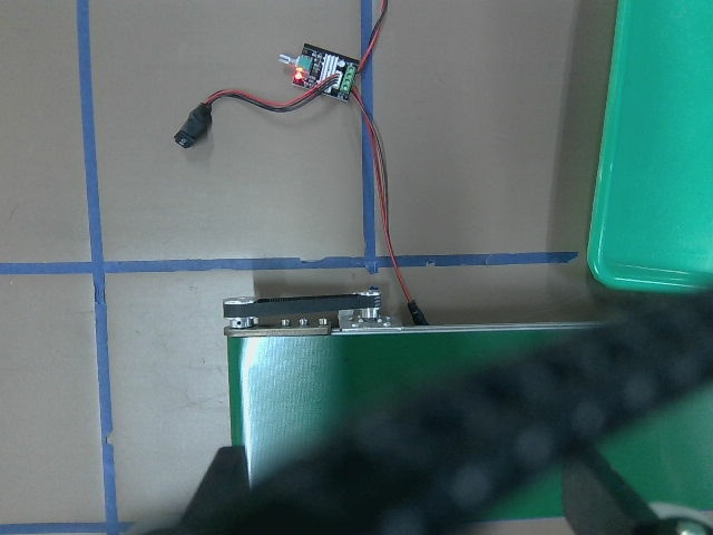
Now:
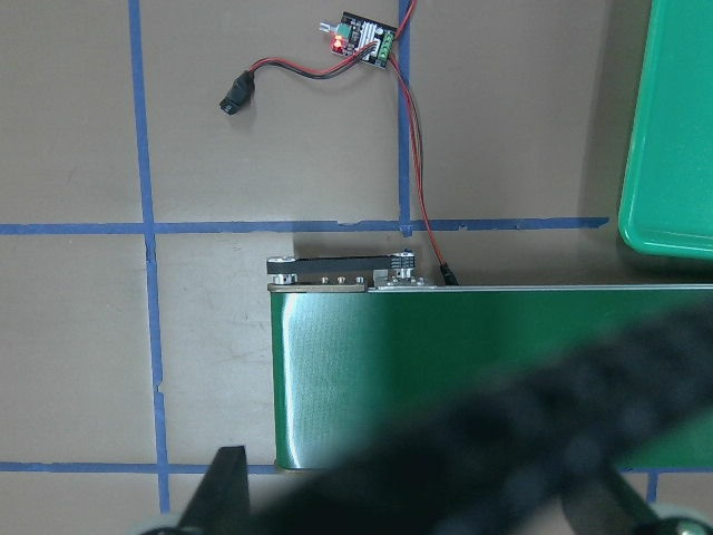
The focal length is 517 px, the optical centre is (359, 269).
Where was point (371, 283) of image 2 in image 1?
[336, 323]
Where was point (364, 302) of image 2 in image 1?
[328, 345]
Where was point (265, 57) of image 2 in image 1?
[222, 89]
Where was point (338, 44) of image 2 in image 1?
[299, 76]
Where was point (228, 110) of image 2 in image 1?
[183, 144]
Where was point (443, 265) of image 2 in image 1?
[411, 303]
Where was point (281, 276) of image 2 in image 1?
[238, 320]
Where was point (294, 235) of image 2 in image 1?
[254, 273]
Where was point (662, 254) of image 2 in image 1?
[632, 289]
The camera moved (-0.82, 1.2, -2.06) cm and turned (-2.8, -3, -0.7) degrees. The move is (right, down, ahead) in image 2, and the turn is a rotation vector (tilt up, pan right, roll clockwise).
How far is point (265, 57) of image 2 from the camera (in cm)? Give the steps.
Match in image 1: (222, 89)
Lens distortion: small
Corrected for the turn = (222, 89) rotated by (2.8, 3, 0.7) degrees = (251, 61)
Shift in x = 251 - 265 = -14 px
Pixels from centre = 251 - 359 = -108 px
Depth = (focal length · move right - pixels from centre · move ahead) / shift = (517 · (-0.82) - (-108) · (-2.06)) / (-14) = (-423.94 - 222.48) / (-14) = -646.42 / (-14) = 46.2 cm
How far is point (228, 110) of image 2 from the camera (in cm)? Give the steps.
Match in image 1: (183, 144)
Lens distortion: small
Corrected for the turn = (183, 144) rotated by (2.8, 3, 0.7) degrees = (212, 117)
Shift in x = 212 - 228 = -16 px
Pixels from centre = 212 - 359 = -147 px
Depth = (focal length · move right - pixels from centre · move ahead) / shift = (517 · (-0.82) - (-147) · (-2.06)) / (-16) = (-423.94 - 302.82) / (-16) = -726.76 / (-16) = 45.4 cm
